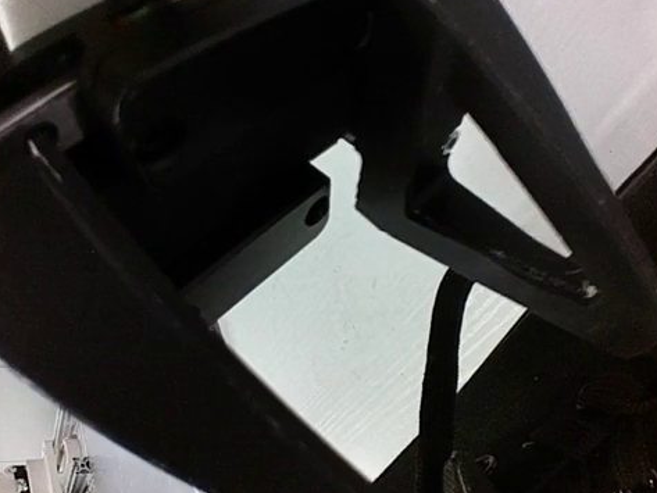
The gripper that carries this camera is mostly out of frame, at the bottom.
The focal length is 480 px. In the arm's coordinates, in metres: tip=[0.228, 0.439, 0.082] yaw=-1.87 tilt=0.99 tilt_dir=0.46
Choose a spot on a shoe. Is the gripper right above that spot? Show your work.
Shoe: at (592, 456)
Spot straight below the gripper: (465, 437)
Error right in the image ≈ 0.039 m
Error up in the image ≈ 0.000 m
Image right, in the arm's axes = (cos(yaw), sin(yaw)) = (cos(-1.87), sin(-1.87)) = (-0.295, -0.956)
Image up, in the arm's axes = (-sin(yaw), cos(yaw)) = (0.956, -0.295)
Move = error right × image right + error up × image up = 0.039 × (-0.295, -0.956) + 0.000 × (0.956, -0.295) = (-0.012, -0.037) m
Goal = tip + move = (0.228, 0.439) + (-0.012, -0.037) = (0.216, 0.402) m
Distance to move = √((-0.012)² + (-0.037)²) = 0.039 m
Lined up (within 0.02 m)? 0.039 ≥ 0.02, so no
